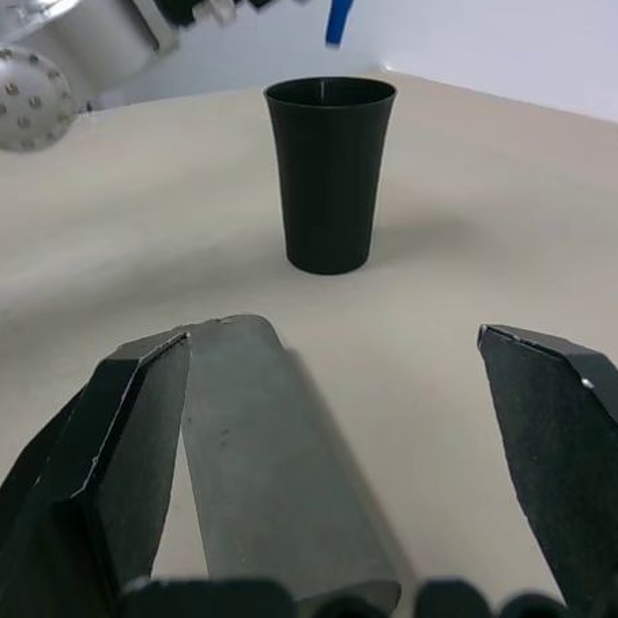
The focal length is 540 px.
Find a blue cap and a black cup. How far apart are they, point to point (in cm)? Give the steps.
Blue cap: pixel (338, 8), depth: about 28.3 cm
Black cup: pixel (328, 219), depth: about 32.7 cm
Gap across the image: about 10.6 cm
Depth gap = 32.7 - 28.3 = 4.4 cm
Straight-line distance = sqrt(gap across the image^2 + depth gap^2) = sqrt(10.6^2 + 4.4^2) = 11.5 cm
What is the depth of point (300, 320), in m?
0.309
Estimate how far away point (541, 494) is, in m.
0.080
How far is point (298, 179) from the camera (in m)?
0.319
